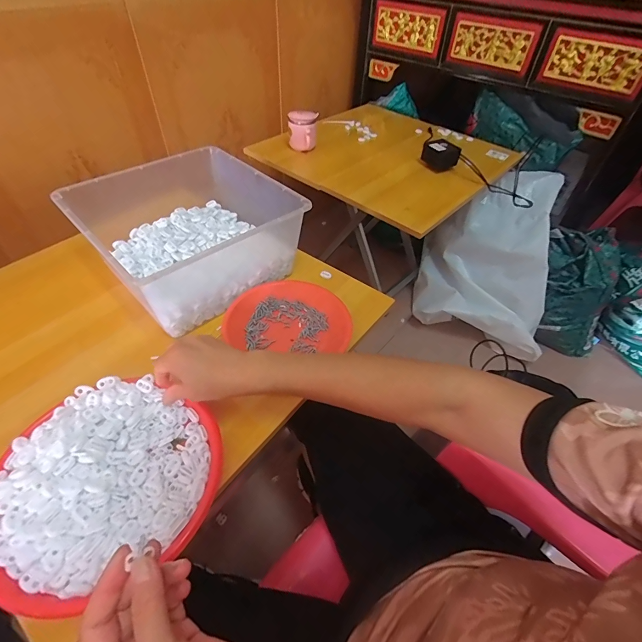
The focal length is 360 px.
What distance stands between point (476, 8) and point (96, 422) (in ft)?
4.274

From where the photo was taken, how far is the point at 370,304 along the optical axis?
2.076ft

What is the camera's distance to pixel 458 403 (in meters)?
0.324

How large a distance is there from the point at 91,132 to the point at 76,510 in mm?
806

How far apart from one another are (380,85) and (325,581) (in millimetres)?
1401

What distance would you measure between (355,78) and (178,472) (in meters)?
1.362

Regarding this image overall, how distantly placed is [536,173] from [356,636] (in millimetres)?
1131

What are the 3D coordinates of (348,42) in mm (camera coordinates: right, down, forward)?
(91, -917, 1170)

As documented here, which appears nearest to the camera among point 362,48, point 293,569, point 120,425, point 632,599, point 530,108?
point 632,599

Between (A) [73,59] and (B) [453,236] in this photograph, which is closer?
(A) [73,59]

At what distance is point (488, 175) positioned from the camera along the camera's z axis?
106.8 cm

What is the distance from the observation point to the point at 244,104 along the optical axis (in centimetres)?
108.1

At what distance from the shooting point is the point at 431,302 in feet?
3.973

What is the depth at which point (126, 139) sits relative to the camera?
865 millimetres

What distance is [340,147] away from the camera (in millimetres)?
1110

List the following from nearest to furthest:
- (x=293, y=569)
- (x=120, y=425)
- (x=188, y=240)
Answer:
1. (x=120, y=425)
2. (x=293, y=569)
3. (x=188, y=240)

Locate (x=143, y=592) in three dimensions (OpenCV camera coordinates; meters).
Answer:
(-0.113, 0.172, 0.225)

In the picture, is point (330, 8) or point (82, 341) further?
point (330, 8)

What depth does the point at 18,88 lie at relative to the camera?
671mm

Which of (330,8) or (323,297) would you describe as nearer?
(323,297)

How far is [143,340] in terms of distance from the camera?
0.551m

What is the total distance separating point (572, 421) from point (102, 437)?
0.465m

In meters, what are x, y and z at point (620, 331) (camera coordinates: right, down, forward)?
(0.882, 0.032, 1.048)
